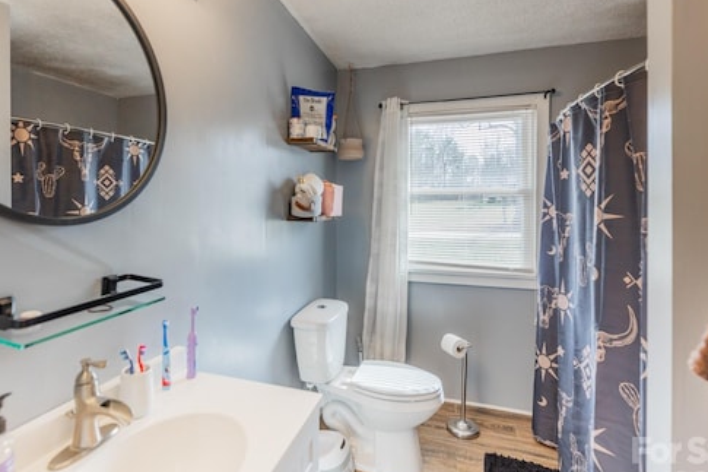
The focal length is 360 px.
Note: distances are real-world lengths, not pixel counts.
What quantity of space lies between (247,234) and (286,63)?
0.93 metres

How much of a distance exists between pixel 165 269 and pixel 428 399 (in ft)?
4.54

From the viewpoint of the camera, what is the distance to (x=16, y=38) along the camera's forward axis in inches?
25.2

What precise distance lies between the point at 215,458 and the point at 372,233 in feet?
5.89

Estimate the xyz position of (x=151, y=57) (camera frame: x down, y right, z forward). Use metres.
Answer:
(-0.50, -0.57, 0.93)

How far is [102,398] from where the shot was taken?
77cm

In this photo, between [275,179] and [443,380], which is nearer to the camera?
[275,179]

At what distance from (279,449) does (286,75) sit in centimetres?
163

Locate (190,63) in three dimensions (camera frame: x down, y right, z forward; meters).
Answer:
(-0.57, -0.54, 1.10)

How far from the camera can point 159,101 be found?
965mm

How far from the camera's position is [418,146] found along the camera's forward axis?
8.29 ft

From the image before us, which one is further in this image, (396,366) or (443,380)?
(443,380)

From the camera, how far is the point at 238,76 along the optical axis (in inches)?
53.6

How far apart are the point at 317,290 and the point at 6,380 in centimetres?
173

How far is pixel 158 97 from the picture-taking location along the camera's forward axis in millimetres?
961

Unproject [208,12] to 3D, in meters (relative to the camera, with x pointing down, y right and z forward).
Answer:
(-0.78, -0.52, 1.17)

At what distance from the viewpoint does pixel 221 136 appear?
1.28m

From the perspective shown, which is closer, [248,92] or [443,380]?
[248,92]

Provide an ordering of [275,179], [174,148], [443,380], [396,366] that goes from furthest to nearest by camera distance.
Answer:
[443,380]
[396,366]
[275,179]
[174,148]

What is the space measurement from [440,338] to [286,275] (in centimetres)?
123

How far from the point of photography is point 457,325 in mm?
2536

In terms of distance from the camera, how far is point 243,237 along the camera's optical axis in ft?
4.76

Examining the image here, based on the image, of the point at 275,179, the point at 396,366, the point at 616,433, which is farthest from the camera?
the point at 396,366
